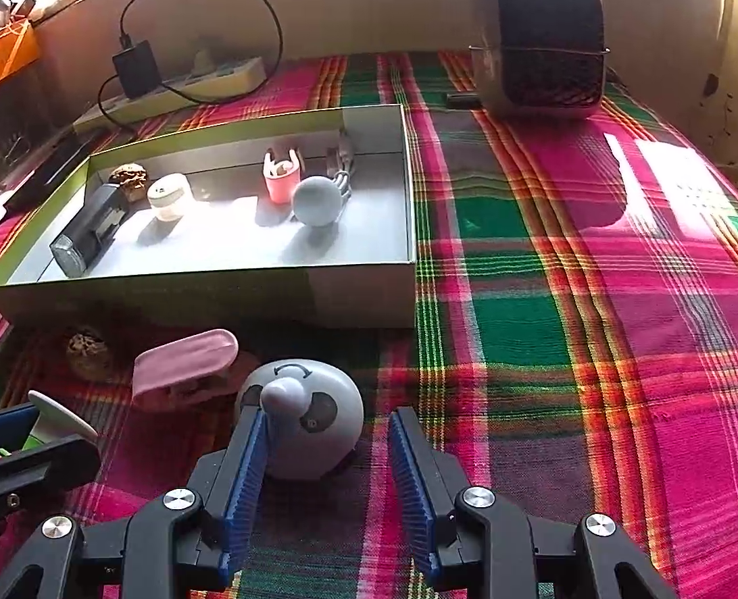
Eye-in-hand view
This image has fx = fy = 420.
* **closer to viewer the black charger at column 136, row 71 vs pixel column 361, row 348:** pixel column 361, row 348
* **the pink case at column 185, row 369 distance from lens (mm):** 131
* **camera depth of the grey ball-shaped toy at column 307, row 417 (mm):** 120
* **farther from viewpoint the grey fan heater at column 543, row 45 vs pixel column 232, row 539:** grey fan heater at column 543, row 45
